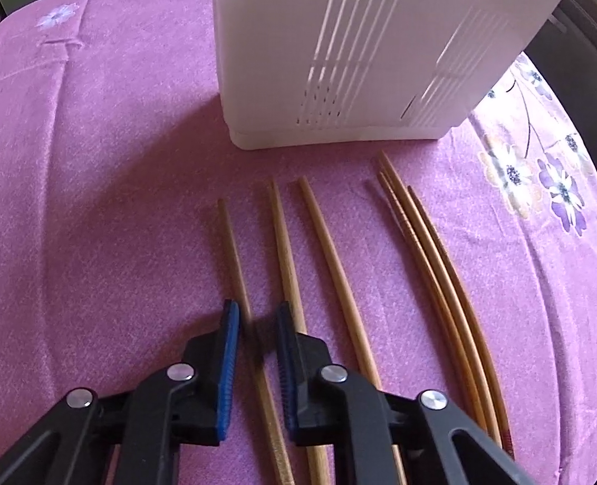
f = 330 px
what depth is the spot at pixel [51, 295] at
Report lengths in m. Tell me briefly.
0.113 metres from the camera.
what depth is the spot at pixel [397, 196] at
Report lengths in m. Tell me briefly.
0.160 metres from the camera.
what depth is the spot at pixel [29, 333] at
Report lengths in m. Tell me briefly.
0.105 metres from the camera.
